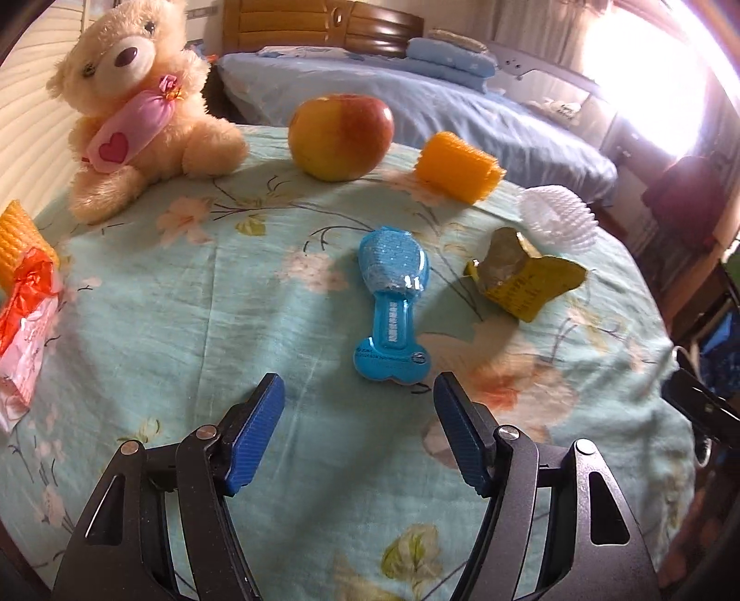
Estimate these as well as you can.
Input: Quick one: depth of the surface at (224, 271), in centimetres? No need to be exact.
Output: 16 cm
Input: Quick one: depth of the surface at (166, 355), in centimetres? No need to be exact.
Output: 12 cm
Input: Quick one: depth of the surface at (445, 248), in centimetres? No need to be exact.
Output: 20 cm
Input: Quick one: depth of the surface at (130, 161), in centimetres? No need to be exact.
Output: 17 cm
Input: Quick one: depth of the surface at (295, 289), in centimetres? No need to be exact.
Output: 16 cm
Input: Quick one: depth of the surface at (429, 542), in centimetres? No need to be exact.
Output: 8 cm
